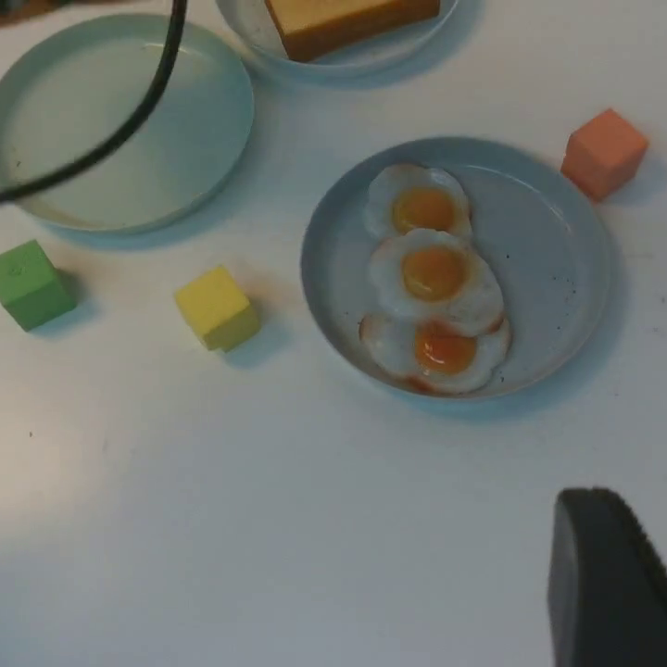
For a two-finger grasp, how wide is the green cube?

3.7 cm.

